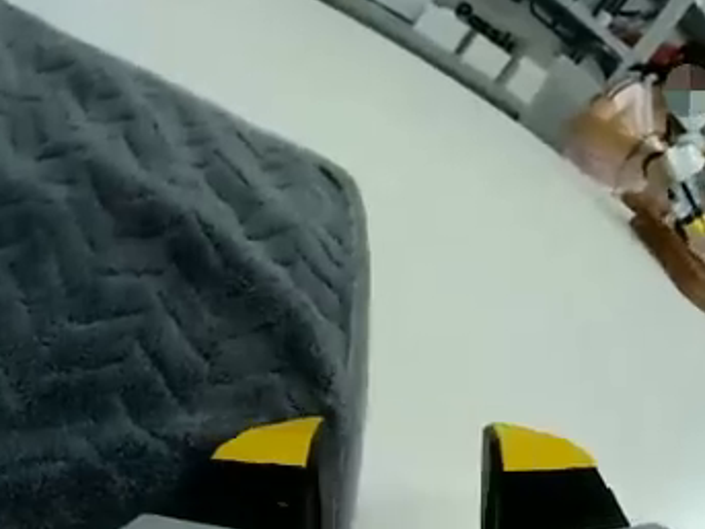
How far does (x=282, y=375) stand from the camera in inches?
5.40

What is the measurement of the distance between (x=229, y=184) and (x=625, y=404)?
272mm

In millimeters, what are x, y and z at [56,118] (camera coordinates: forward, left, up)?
(151, 132, 60)

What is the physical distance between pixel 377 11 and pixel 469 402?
202.7 cm

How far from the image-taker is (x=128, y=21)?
26.3 cm

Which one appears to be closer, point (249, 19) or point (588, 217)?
point (249, 19)

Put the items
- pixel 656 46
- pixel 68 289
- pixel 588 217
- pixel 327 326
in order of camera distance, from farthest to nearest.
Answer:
1. pixel 656 46
2. pixel 588 217
3. pixel 327 326
4. pixel 68 289

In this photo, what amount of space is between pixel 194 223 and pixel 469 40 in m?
2.188

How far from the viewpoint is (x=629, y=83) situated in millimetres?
994

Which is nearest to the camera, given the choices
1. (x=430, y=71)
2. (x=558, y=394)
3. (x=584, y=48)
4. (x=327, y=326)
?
(x=327, y=326)

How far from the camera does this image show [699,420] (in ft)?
0.932

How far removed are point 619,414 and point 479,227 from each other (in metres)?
0.169

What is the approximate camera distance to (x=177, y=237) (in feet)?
0.488

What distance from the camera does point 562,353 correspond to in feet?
0.800

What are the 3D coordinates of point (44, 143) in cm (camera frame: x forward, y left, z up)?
(13.9, 12.6, 4.5)

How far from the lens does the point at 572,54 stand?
7.312ft

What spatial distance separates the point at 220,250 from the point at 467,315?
0.131m

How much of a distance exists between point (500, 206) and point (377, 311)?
0.241 m

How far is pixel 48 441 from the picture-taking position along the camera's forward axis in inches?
3.28

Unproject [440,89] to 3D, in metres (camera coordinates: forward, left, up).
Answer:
(0.663, -0.143, 0.286)

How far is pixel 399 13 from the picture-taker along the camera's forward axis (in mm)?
1895

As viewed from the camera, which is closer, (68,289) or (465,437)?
(68,289)

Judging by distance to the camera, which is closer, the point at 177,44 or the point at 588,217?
the point at 177,44
